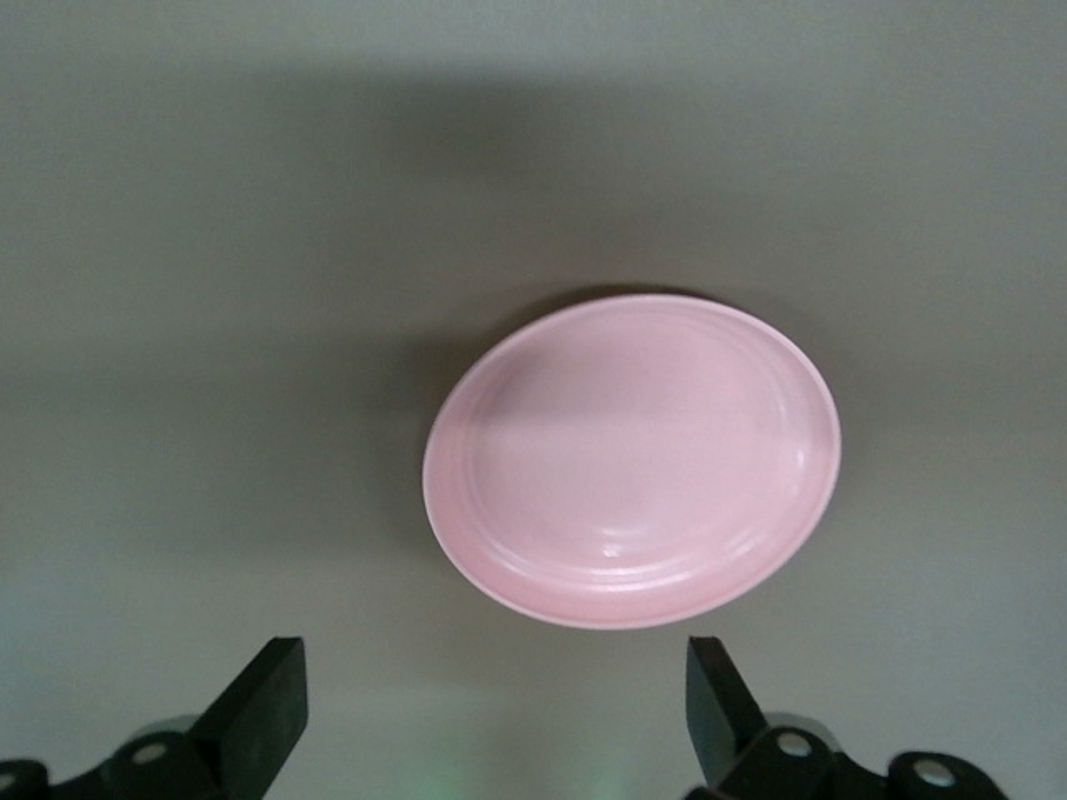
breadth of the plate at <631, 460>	19.8 cm
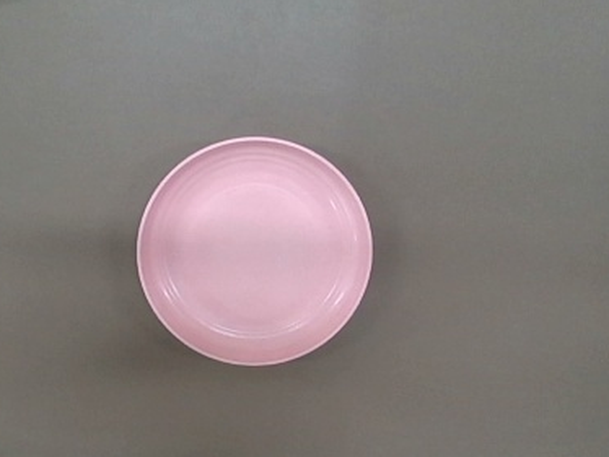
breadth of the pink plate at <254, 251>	19.9 cm
